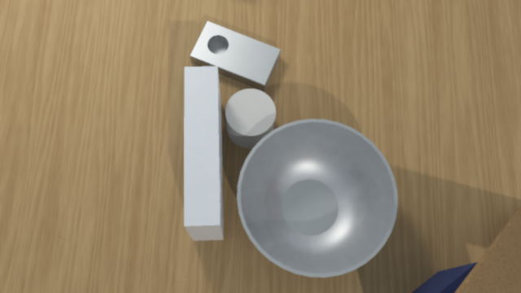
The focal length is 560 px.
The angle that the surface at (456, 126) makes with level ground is 0°.
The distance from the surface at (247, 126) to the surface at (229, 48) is 3.8 in.
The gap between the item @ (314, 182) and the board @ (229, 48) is 2.6 in.
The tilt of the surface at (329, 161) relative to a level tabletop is 45°.
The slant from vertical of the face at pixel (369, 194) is 34°.
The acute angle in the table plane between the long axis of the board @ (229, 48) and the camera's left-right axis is 22°.
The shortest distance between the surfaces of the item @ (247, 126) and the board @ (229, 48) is 0.6 in.
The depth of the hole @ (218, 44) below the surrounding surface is 0.6 in.
